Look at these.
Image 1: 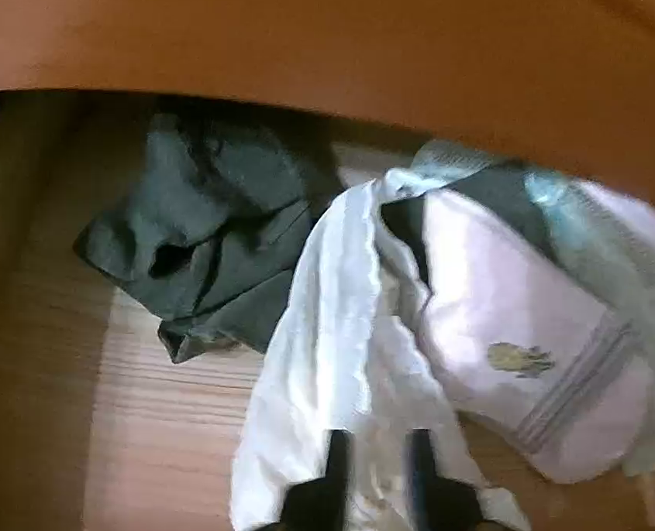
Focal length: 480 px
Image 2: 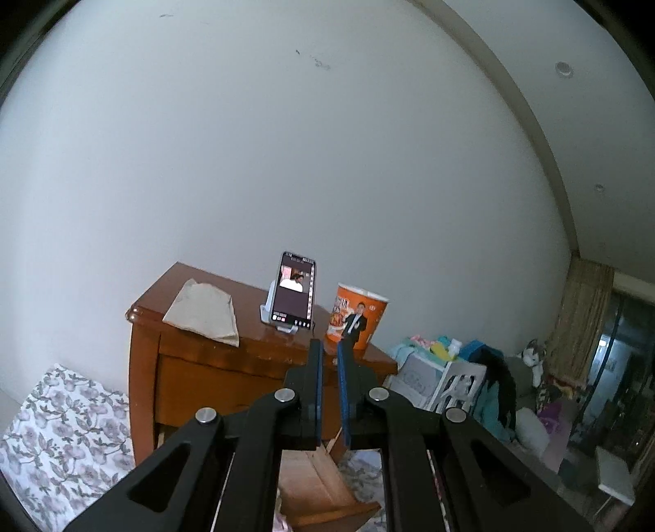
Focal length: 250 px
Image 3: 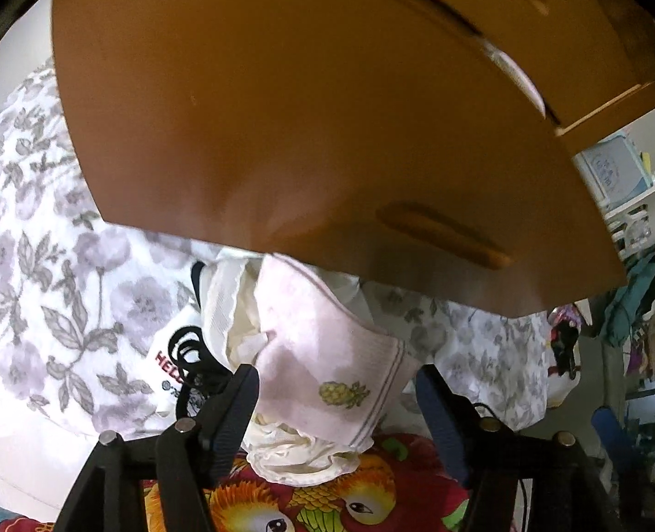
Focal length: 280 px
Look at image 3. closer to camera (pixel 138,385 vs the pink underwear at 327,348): pink underwear at 327,348
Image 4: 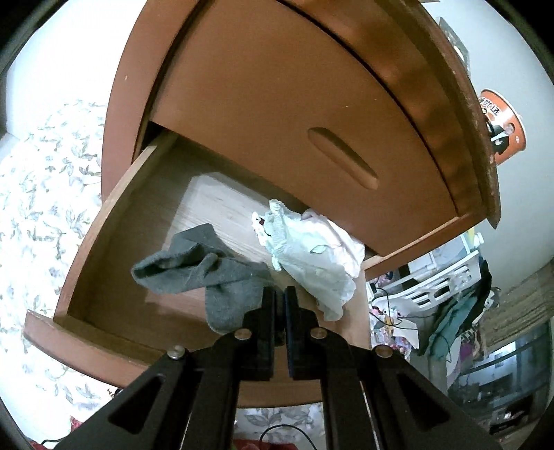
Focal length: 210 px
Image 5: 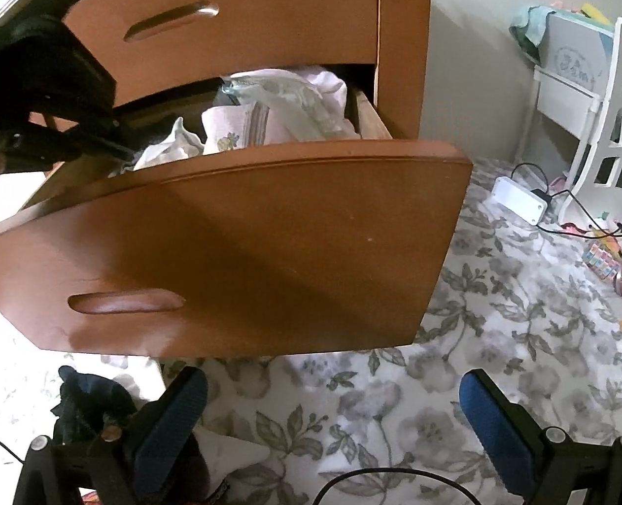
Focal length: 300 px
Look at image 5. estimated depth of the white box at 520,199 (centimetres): 47.5
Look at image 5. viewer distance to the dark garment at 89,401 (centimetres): 16.6
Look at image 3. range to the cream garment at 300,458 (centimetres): 14.1
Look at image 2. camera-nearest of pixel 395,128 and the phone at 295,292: phone at 295,292
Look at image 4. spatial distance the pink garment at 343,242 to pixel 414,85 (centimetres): 20.7
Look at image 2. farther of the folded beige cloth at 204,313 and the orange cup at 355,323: orange cup
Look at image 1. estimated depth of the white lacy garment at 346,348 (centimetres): 15.2
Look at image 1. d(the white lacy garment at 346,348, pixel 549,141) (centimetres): 9.5
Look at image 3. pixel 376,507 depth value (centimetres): 11.8
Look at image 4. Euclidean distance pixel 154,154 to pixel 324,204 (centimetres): 20.4
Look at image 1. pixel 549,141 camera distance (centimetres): 13.9
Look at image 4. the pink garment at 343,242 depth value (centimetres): 27.0
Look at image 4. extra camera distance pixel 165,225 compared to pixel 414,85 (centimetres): 11.5
